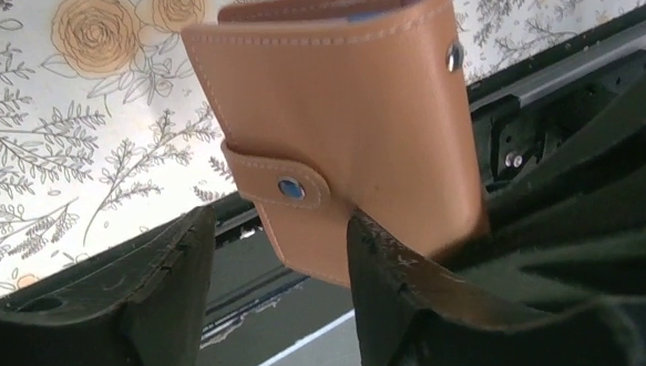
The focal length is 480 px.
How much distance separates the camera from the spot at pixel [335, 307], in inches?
About 15 in from the camera.

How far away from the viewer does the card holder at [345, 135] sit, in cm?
The depth is 13 cm.

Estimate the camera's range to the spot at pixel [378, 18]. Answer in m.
Close to 0.10 m.

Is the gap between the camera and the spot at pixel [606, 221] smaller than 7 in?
Yep

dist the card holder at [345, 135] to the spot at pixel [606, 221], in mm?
Best guess: 64 mm.

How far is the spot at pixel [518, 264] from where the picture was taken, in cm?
About 14 cm from the camera.

